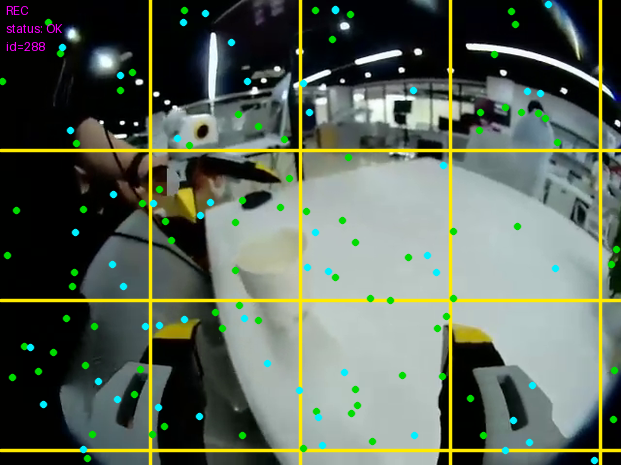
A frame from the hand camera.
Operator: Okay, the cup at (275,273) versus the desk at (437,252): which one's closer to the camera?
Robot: The cup
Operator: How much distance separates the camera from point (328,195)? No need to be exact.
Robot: Around 0.58 m
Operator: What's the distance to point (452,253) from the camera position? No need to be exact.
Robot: Around 0.32 m
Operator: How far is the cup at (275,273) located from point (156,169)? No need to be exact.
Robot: Around 0.26 m
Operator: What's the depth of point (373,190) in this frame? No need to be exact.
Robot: Around 0.60 m
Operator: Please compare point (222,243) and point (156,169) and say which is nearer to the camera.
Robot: Point (156,169)
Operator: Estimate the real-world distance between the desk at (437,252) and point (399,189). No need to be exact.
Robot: Around 0.33 m
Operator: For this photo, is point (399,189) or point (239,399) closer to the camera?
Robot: Point (239,399)
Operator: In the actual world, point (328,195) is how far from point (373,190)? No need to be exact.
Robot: Around 0.14 m
